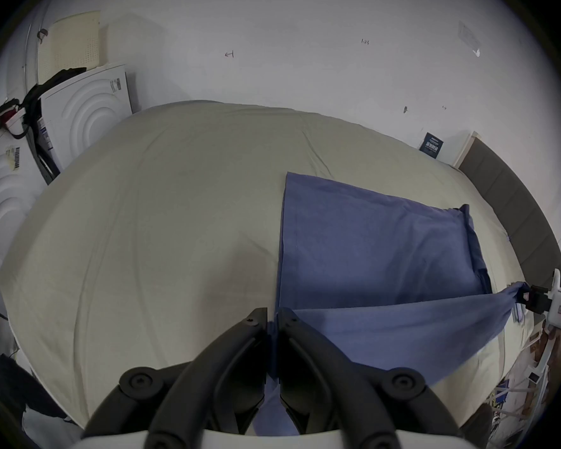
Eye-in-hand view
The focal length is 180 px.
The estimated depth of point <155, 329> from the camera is 0.14 metres.
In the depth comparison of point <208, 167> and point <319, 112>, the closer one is point <208, 167>.
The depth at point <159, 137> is 0.41 metres.
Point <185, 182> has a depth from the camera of 0.29 metres.
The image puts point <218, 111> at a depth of 0.59 metres.
